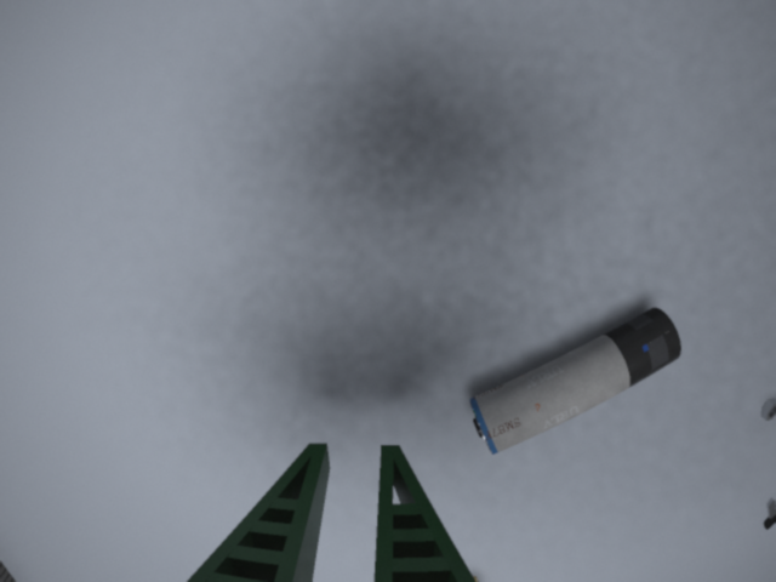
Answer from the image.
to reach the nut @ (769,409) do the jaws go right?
Yep
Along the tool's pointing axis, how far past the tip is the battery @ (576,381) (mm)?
Approximately 9 mm
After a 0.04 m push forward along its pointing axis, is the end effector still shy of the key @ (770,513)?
Nope
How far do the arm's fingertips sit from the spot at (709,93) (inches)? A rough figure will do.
Approximately 6 in
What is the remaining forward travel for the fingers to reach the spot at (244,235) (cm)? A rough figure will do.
Approximately 2 cm
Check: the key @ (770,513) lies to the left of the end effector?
Nope
